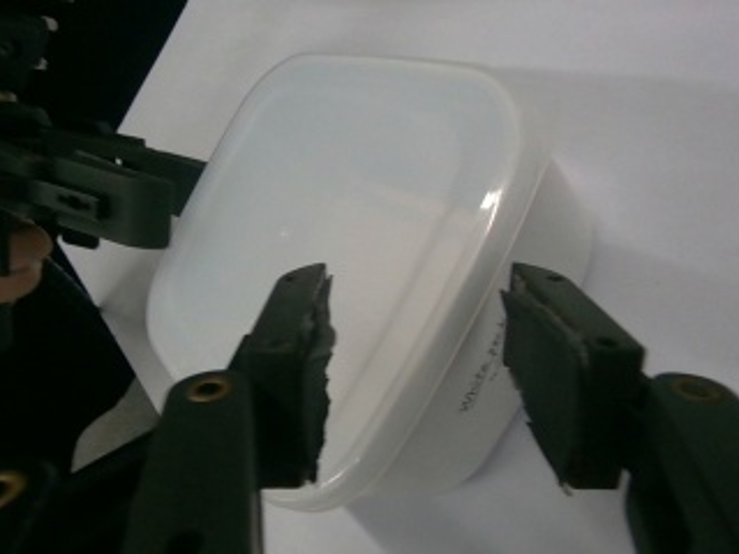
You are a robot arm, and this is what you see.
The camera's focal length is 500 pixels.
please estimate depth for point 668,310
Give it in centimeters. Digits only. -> 13.5
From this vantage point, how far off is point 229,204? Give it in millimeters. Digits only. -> 165
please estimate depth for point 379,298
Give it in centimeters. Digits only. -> 11.3
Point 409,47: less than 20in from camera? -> Yes.
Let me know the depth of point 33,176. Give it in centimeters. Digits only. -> 16.0
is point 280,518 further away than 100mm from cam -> Yes.
